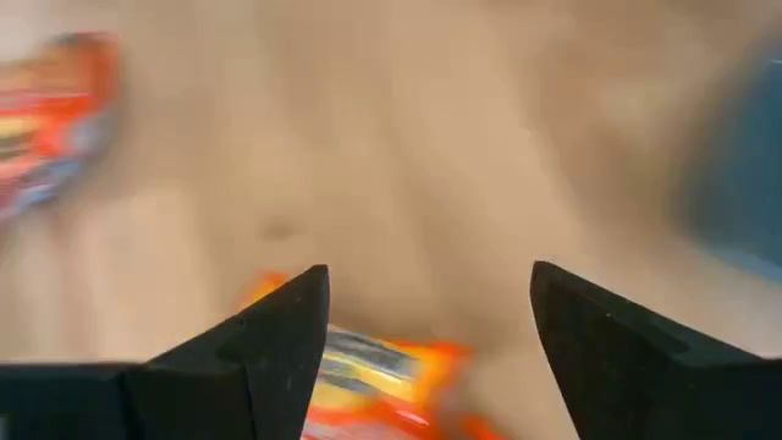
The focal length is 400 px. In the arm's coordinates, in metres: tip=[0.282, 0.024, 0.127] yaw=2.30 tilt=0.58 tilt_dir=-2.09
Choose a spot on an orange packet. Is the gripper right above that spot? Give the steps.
Orange packet: at (365, 374)
Spot straight below the gripper: (454, 291)
Error right in the picture ≈ -0.042 m
Error up in the picture ≈ -0.041 m
Picture right, in the arm's axes = (cos(yaw), sin(yaw)) = (cos(2.30), sin(2.30)) = (-0.666, 0.746)
Picture up, in the arm's axes = (-sin(yaw), cos(yaw)) = (-0.746, -0.666)
Move = error right × picture right + error up × picture up = -0.042 × (-0.666, 0.746) + (-0.041) × (-0.746, -0.666) = (0.059, -0.004) m
Goal = tip + move = (0.282, 0.024) + (0.059, -0.004) = (0.341, 0.020) m
Length of the move = √(0.059² + (-0.004)²) = 0.059 m
Lined up (within 0.02 m)? 0.059 ≥ 0.02, so no
